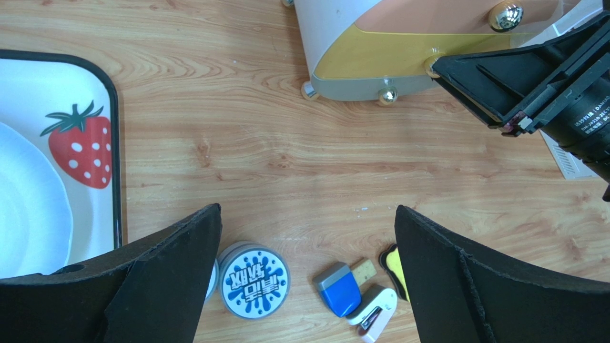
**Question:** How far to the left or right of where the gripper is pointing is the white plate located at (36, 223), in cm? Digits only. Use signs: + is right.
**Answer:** -22.3

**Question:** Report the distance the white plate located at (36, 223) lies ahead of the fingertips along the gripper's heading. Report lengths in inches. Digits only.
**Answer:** 1.8

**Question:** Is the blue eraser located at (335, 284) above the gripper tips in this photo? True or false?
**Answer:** false

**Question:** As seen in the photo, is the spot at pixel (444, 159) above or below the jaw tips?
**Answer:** above

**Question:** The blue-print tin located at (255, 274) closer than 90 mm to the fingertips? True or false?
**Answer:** false

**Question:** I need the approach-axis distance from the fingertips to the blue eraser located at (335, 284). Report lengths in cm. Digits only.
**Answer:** 4.9

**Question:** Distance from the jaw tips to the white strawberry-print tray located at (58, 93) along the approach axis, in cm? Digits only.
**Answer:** 16.6

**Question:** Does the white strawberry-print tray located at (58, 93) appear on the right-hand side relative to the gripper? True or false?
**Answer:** false

